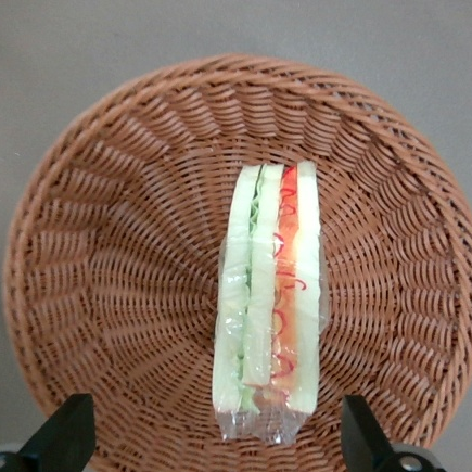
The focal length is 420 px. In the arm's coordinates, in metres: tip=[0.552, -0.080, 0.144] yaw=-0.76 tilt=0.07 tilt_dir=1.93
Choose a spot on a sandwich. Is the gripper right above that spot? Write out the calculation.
Sandwich: at (269, 298)
Spot straight below the gripper: (227, 380)
Gap right in the image ~ 0.019 m
Gap up in the image ~ 0.033 m
Image right, in the arm's axes = (cos(yaw), sin(yaw)) = (cos(-0.76), sin(-0.76)) = (0.725, -0.689)
Image up, in the arm's axes = (-sin(yaw), cos(yaw)) = (0.689, 0.725)
Move = gap right * image right + gap up * image up = 0.019 * (0.725, -0.689) + 0.033 * (0.689, 0.725) = (0.037, 0.011) m
New position = tip + move = (0.552, -0.080) + (0.037, 0.011) = (0.589, -0.069) m
Length of the move = sqrt(0.037**2 + 0.011**2) = 0.039 m
Lined up (within 0.02 m)? 0.039 >= 0.02, so no
